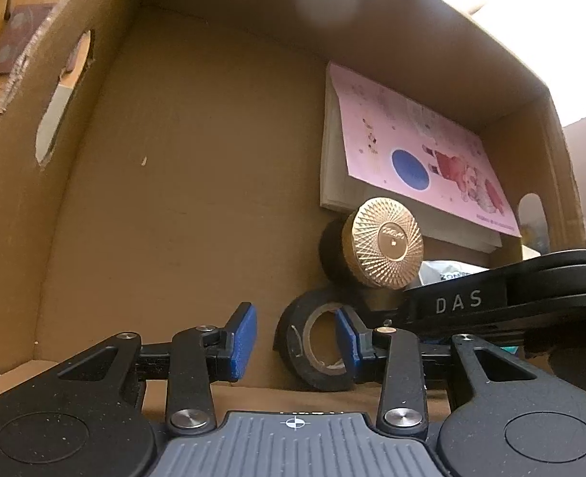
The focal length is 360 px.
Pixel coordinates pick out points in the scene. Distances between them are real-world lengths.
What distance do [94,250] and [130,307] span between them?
38mm

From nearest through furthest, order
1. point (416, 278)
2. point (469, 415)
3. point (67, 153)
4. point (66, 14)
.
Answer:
point (469, 415), point (66, 14), point (67, 153), point (416, 278)

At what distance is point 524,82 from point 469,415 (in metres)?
0.314

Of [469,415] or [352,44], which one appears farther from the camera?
[352,44]

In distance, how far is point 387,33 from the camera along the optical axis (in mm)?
231

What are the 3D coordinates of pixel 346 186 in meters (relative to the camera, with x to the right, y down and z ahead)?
(0.037, -0.035, 0.248)

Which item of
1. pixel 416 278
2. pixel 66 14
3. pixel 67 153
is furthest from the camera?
pixel 416 278

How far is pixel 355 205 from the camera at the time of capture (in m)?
0.251

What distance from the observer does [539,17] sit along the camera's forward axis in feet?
3.290

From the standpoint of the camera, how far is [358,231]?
0.694ft

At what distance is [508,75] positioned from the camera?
25.5 centimetres

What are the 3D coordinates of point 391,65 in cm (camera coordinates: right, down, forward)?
(7.9, -13.9, 26.5)

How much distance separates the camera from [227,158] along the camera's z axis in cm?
23.3

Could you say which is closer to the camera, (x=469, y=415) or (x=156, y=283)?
(x=469, y=415)

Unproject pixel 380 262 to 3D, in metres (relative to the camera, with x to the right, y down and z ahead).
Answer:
(0.051, 0.014, 0.211)

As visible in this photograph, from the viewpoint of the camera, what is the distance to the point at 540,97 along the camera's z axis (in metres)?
0.264

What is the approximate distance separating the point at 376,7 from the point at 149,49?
163 millimetres

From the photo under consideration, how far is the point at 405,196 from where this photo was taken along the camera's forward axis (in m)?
0.238

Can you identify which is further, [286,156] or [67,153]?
[286,156]

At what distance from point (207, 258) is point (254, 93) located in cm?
12.5

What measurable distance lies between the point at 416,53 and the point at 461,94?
7.3 cm

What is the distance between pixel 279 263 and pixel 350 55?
167 millimetres

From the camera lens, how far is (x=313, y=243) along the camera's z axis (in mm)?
244
